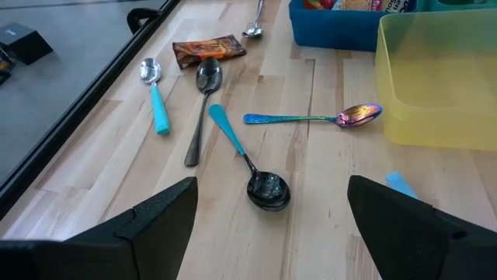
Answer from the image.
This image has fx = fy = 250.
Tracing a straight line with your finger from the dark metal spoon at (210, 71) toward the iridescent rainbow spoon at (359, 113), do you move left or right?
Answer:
Right
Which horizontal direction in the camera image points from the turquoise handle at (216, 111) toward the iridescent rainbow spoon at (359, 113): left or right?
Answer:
Right
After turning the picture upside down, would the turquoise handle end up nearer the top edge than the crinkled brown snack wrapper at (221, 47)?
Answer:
Yes
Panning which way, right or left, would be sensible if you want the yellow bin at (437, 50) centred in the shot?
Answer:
Right
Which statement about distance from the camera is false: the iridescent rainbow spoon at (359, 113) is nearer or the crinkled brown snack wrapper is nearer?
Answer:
The crinkled brown snack wrapper is nearer
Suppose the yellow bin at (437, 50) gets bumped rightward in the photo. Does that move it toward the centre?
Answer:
No
